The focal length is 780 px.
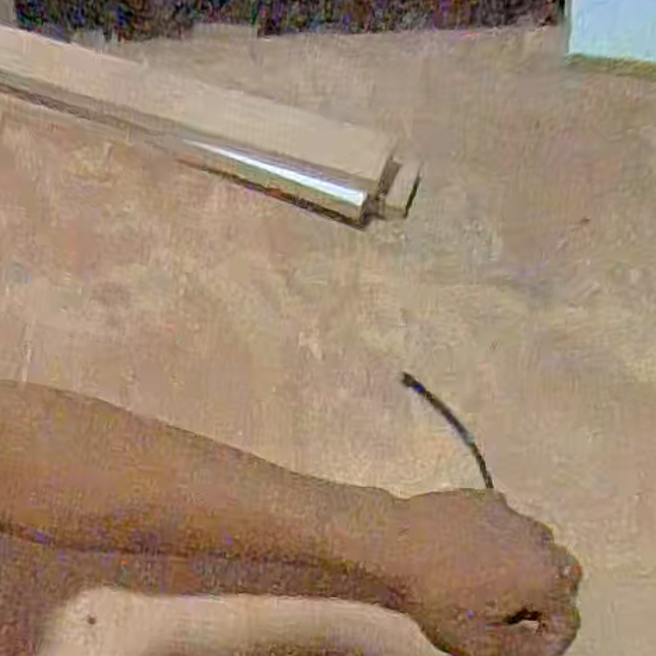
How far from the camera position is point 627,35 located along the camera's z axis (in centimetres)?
85.2

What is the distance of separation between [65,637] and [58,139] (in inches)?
17.49

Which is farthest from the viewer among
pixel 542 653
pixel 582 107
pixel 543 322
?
pixel 582 107

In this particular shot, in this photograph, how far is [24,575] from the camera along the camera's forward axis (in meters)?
0.51

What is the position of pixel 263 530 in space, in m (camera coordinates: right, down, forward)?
(-0.036, 0.108, 0.407)

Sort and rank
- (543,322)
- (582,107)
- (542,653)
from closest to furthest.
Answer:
(542,653) → (543,322) → (582,107)

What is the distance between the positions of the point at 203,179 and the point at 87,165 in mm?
114

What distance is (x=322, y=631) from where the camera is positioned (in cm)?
49.3

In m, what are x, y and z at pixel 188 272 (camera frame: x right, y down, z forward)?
(-0.120, -0.045, 0.642)

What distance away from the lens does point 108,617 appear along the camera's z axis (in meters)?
0.49

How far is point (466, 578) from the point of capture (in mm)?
430

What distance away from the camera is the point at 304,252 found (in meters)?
0.65

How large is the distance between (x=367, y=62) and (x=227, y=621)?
52.3cm

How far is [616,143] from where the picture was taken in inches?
29.10

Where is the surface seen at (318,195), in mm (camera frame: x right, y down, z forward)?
(-13, -110, 660)

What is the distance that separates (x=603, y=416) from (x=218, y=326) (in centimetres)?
29.5

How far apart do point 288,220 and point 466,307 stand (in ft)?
0.54

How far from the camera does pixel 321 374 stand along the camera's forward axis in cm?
59.8

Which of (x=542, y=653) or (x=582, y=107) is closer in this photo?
(x=542, y=653)

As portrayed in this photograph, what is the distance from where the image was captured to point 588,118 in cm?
75.1

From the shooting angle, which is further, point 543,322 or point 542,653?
point 543,322

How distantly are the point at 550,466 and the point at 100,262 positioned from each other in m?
0.39
